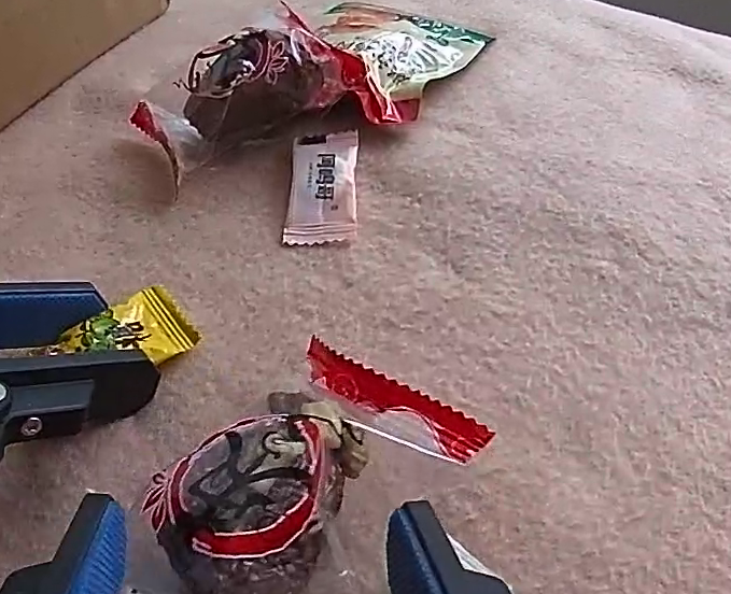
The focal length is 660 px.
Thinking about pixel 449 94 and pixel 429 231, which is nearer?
pixel 429 231

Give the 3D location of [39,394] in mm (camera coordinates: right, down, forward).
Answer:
(-71, 21, 132)

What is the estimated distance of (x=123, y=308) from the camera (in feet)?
0.58

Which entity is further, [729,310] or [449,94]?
[449,94]

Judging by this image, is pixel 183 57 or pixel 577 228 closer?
pixel 577 228

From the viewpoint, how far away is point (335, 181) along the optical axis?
8.22 inches

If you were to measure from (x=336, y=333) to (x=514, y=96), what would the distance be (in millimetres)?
128

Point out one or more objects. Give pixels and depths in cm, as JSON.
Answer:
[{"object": "dark round snack", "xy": [247, 527], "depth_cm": 10.8}]

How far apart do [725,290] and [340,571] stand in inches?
5.40

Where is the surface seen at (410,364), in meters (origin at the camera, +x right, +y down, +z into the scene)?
(0.012, 0.017, 0.168)

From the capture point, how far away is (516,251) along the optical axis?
19.3 cm

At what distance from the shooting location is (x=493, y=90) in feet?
0.81

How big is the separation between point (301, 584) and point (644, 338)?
0.11 meters

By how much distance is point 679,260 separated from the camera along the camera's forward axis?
0.614 feet

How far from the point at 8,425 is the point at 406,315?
0.343 feet

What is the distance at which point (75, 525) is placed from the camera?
0.312 feet

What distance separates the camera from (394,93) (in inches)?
9.29

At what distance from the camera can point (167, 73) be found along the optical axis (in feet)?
0.88
